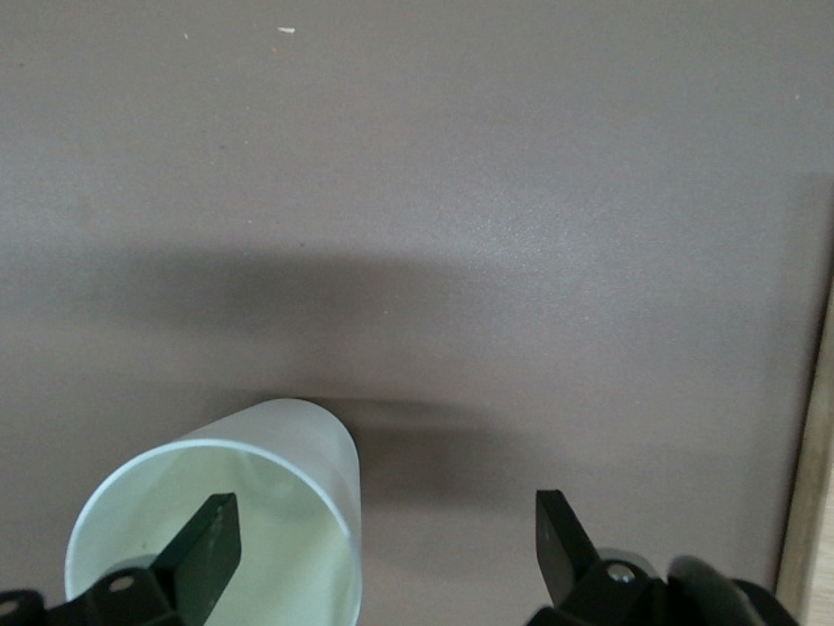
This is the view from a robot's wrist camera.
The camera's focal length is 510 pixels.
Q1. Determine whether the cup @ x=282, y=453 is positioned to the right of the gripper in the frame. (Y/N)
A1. N

